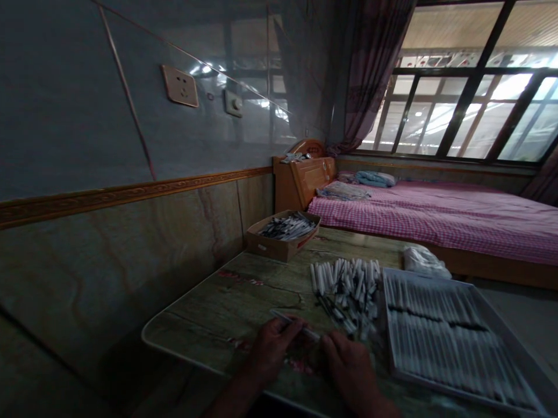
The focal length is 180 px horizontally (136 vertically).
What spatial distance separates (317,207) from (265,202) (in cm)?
31.1

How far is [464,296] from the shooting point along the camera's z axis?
0.408 m

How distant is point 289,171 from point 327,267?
2.335 feet

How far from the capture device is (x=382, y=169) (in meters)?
2.407

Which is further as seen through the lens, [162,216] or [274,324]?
[162,216]

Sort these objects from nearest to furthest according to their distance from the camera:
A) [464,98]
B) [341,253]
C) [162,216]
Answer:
[162,216], [341,253], [464,98]

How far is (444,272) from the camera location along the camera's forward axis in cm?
45.7

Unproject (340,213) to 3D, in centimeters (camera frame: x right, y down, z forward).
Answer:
(34.8, 3.3, 99.6)

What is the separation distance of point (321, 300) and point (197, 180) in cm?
58.4

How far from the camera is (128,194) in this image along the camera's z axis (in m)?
0.496

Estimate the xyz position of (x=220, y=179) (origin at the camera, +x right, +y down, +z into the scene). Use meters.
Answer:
(-0.206, -0.144, 0.732)

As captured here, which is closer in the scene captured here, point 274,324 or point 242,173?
point 274,324

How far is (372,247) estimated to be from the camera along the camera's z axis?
690 millimetres

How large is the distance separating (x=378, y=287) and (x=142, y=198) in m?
0.686

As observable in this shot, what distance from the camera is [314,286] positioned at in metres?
0.502

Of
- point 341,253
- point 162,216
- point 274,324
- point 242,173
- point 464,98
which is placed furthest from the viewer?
point 464,98

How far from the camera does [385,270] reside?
1.705 ft

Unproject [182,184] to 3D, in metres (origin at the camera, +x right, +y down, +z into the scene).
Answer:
(-0.271, -0.096, 0.598)

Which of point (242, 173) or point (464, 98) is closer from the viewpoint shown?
point (242, 173)

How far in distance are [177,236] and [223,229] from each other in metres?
0.201

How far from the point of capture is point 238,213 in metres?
0.896

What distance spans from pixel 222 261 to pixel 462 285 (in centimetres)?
86.7

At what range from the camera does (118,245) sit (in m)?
0.518
